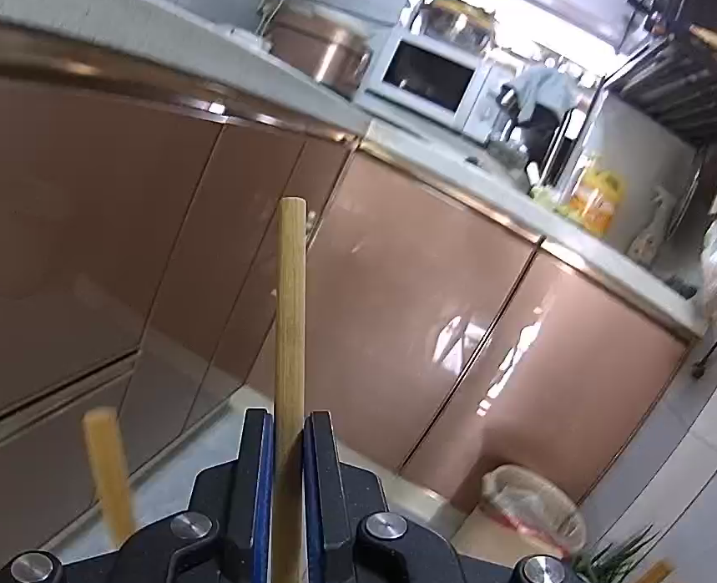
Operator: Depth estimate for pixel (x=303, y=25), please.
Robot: The camera is 130.6 cm from pixel (x=303, y=25).
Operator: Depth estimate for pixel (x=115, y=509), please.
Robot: The camera is 11.1 cm from pixel (x=115, y=509).
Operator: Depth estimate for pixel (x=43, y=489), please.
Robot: The camera is 51.2 cm from pixel (x=43, y=489).
